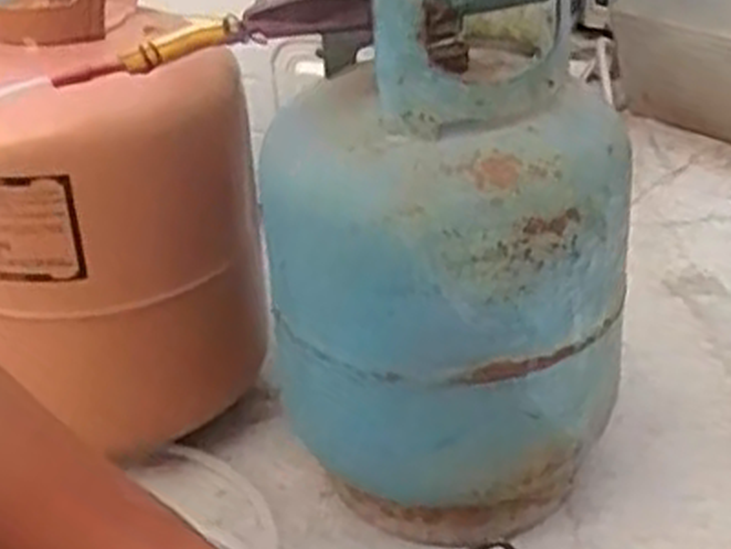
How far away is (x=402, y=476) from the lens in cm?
70.4

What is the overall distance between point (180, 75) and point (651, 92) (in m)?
0.811

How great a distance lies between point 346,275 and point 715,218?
67.9 centimetres

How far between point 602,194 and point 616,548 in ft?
0.860

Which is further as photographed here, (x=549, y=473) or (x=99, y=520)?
(x=549, y=473)

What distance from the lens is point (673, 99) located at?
1399 millimetres

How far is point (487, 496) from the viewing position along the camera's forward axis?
2.344 feet

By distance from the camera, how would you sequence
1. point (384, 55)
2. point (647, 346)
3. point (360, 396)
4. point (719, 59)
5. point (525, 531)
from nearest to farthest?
point (384, 55), point (360, 396), point (525, 531), point (647, 346), point (719, 59)

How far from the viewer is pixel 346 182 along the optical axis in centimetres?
61.5

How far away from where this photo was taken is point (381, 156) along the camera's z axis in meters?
0.628

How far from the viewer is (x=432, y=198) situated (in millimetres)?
614

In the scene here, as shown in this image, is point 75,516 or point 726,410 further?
point 726,410

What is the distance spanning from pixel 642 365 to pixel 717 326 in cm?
10.7

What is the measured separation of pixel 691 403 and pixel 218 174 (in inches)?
17.15

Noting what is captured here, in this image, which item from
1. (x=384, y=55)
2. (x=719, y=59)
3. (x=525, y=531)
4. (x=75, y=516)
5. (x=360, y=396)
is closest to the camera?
(x=75, y=516)

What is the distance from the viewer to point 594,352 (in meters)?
0.697

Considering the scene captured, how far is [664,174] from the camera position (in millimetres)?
1268

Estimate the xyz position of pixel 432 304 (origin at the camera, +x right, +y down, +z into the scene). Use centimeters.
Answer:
(3.9, 1.8, 62.5)

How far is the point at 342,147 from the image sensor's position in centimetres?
63.6

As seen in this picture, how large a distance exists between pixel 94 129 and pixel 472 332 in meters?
0.350

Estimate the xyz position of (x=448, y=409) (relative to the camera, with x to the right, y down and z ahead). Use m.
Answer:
(0.052, 0.084, 0.669)

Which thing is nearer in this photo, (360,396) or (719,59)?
(360,396)

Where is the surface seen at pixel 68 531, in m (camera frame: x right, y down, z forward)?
(-0.075, 0.065, 0.280)
